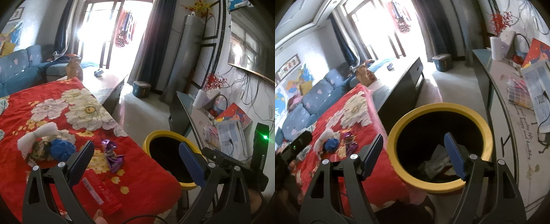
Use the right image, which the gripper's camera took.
Calculate the distance from pixel column 456, row 115 to the yellow-rimmed black bin seen at column 487, row 128. No need to be exact.
=> 0.1 m
How far off is the yellow-rimmed black bin seen at column 487, row 128 from whoever took this picture? No need to be exact.
=> 0.2 m
If I'm looking through this camera, how far away is the dark low cabinet seen at column 405, row 86? No need to be exact.
=> 1.0 m
